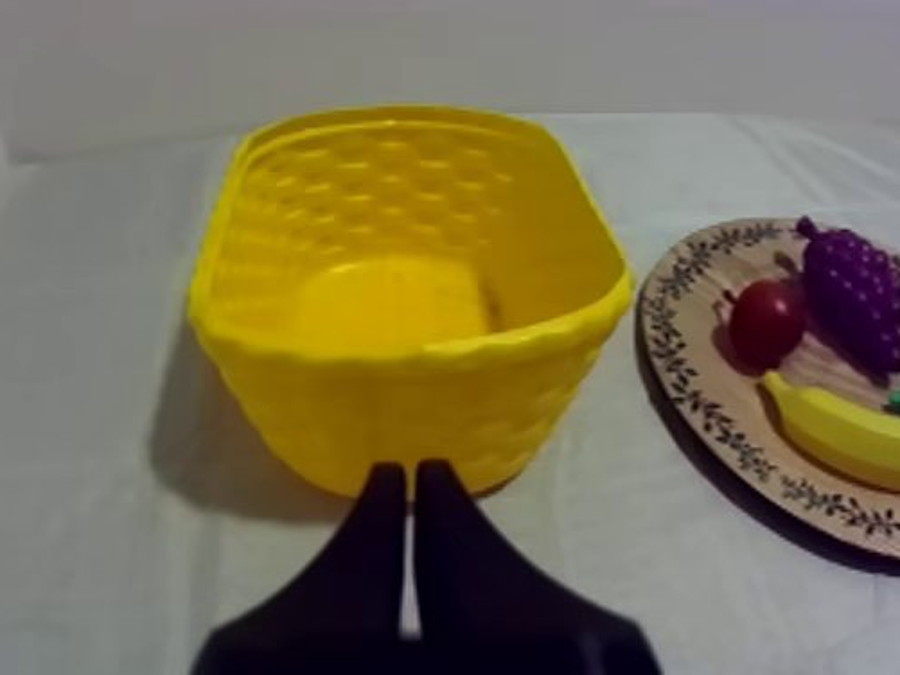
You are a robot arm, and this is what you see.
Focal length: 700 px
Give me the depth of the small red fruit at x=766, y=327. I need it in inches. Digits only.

14.7

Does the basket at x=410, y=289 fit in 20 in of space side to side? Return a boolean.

true

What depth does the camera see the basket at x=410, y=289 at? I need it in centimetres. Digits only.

46.0

